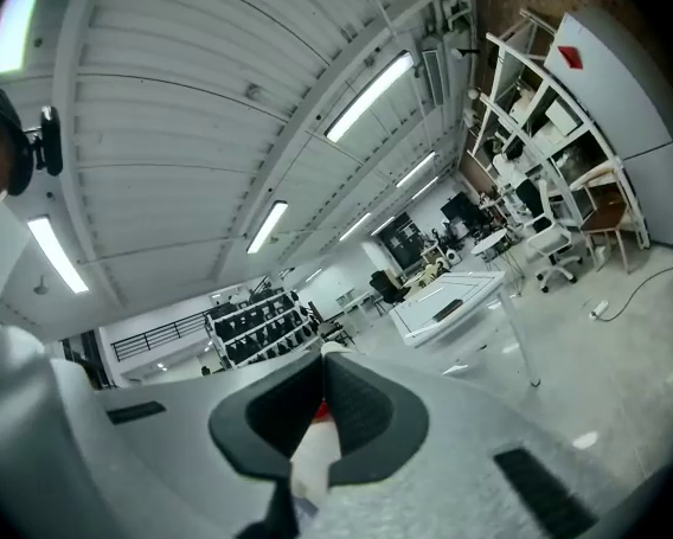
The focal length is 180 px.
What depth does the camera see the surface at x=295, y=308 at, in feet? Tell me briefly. The surface at x=295, y=308 appears at a camera distance of 13.4 feet.
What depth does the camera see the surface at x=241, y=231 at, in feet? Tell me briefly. The surface at x=241, y=231 appears at a camera distance of 8.1 feet.
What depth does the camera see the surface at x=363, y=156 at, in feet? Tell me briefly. The surface at x=363, y=156 appears at a camera distance of 9.7 feet.
